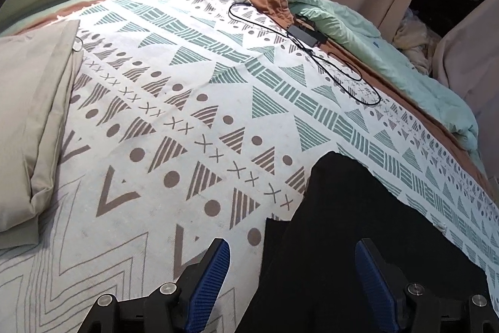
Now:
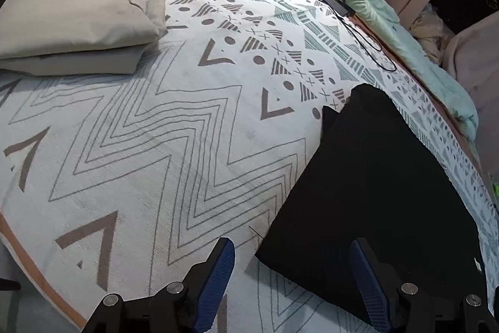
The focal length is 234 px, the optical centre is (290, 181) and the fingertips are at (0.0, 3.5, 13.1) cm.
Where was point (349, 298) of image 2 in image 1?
out of view
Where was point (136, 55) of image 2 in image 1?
[33, 224]
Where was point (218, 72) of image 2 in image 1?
[119, 221]
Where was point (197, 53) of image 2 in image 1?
[94, 196]
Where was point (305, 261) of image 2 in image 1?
out of view
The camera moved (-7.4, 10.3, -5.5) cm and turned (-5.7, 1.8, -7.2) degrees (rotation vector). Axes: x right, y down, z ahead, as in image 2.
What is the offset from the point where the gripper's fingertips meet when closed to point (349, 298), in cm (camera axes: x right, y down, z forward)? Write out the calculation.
In image 1: out of view, so can't triangulate
Depth ≈ 15.8 cm
Right of the camera ≈ 4.5 cm
Down from the camera ≈ 8.9 cm
Offset = (right, down, depth) - fingertips = (4.5, 8.9, 15.8) - (0.0, 3.5, 13.1) = (4.5, 5.4, 2.7) cm
Would closing now pinch that exact spot? no
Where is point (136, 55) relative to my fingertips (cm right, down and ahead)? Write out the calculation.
In image 1: (33, 224)
Lens distortion: too large to triangulate
Depth ≈ 13.8 cm
Right of the camera ≈ -12.4 cm
Down from the camera ≈ -10.2 cm
Offset = (right, down, depth) - fingertips = (-12.4, -10.2, 13.8) - (0.0, 3.5, 13.1) = (-12.4, -13.7, 0.7) cm
Would closing now pinch that exact spot? no
